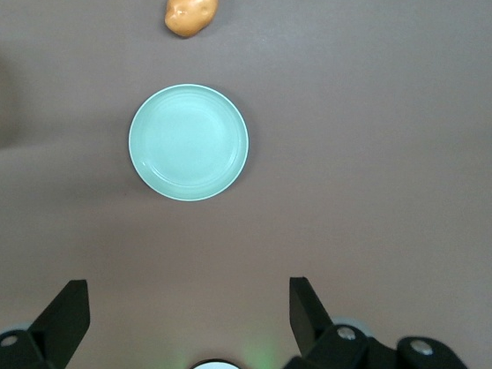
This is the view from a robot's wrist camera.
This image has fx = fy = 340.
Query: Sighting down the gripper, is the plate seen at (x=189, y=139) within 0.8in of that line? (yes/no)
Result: No.
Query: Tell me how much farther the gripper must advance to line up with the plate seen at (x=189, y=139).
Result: 43.0cm or so.
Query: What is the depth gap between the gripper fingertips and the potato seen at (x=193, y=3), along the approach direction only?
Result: About 36.3cm along the axis.
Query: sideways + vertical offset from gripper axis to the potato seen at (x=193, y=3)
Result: Shift 2.1cm to the left and 23.1cm up.
